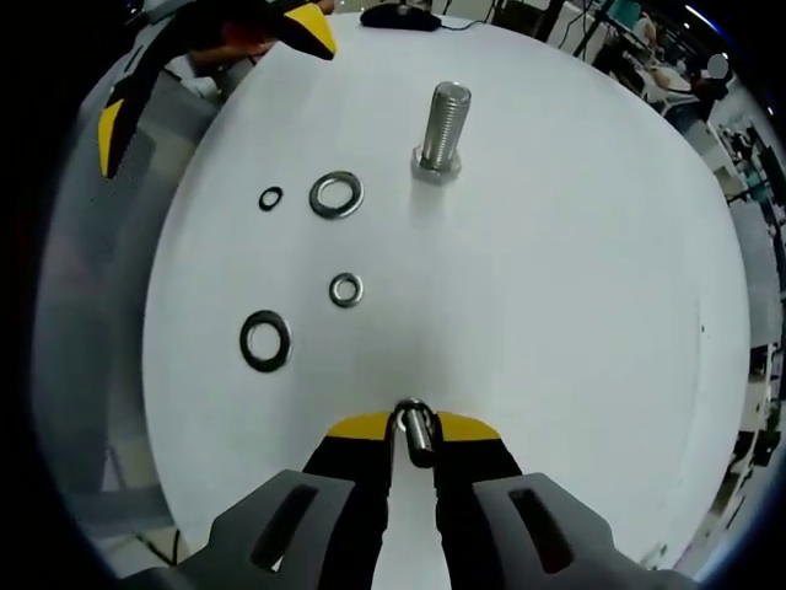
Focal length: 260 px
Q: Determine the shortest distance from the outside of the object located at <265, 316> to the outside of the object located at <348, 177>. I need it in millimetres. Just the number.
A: 63
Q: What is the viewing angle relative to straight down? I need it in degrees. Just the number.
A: 10
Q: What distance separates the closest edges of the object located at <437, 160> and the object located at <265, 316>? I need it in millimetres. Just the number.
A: 119
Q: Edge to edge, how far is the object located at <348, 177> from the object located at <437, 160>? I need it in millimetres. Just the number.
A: 34
